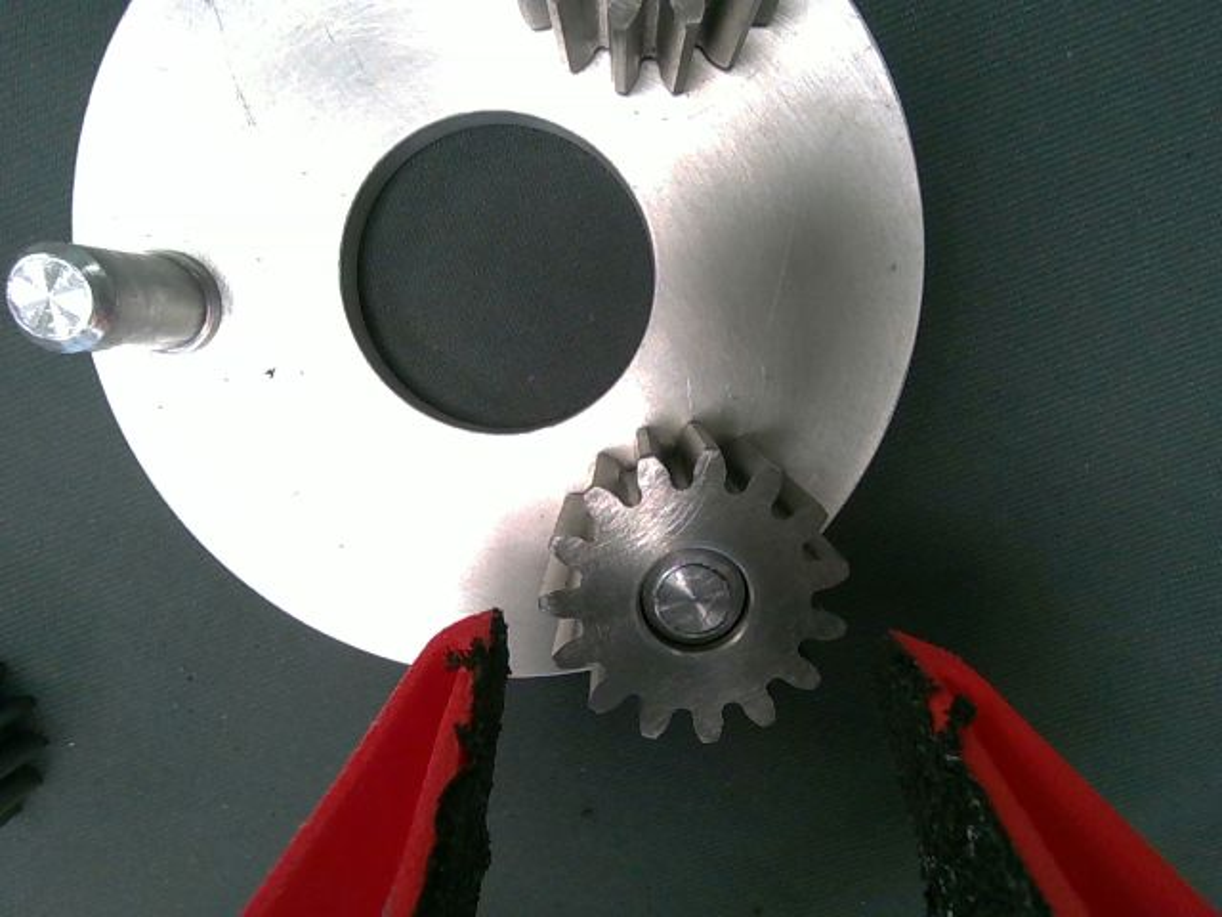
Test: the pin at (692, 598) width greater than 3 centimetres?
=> no
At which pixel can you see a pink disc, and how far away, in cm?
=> I can't spot any pink disc.
